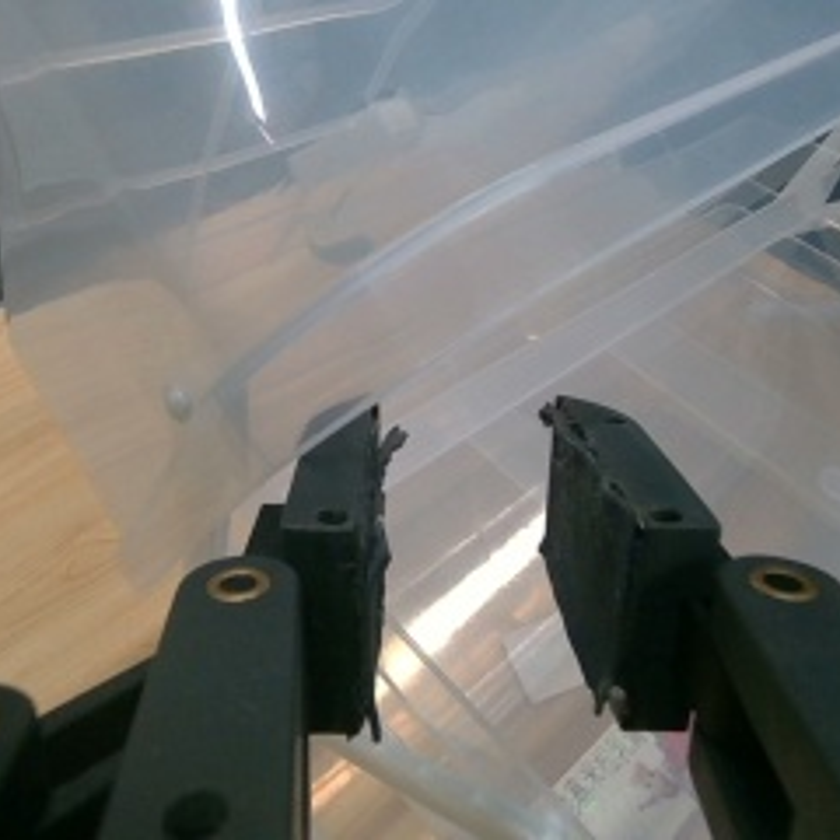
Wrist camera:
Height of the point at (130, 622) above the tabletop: 0.0 cm.
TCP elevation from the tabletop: 22.5 cm.
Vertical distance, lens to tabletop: 31.4 cm.
